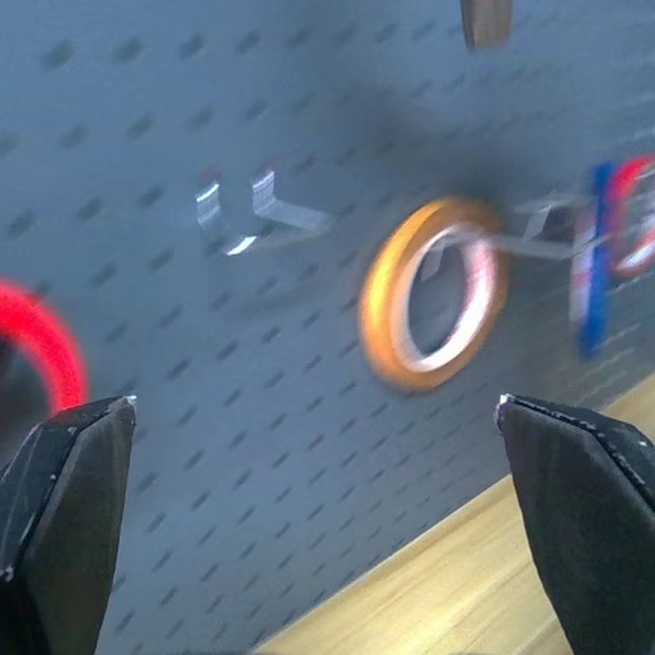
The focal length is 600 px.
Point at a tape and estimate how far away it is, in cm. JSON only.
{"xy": [394, 354], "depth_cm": 31.8}
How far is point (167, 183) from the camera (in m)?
0.219
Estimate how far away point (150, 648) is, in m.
0.316
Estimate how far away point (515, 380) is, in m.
0.424
